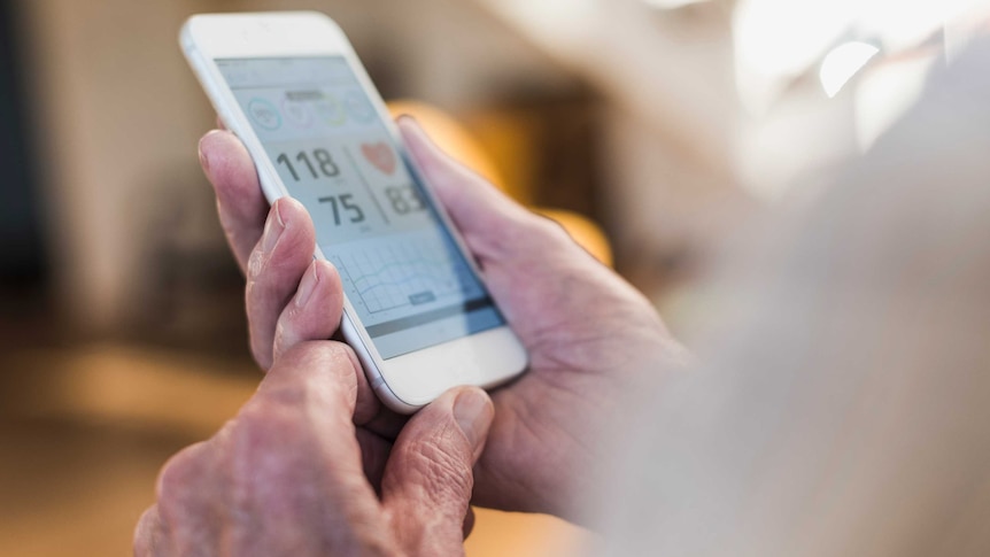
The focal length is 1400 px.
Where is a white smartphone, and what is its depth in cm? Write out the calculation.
Position in the image: (356, 201)
Opposite edges: (239, 15), (487, 387)
Size in pixels = sqrt((487 - 239)**2 + (387 - 15)**2) = 447 px
Physical size ~ 13.7 cm
Depth = focal length * physical size / size in pixels = 1400 * 13.7 / 447 = 42.9 cm
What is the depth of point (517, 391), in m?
0.439
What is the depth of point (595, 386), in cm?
43.2
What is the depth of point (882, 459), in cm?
25.9
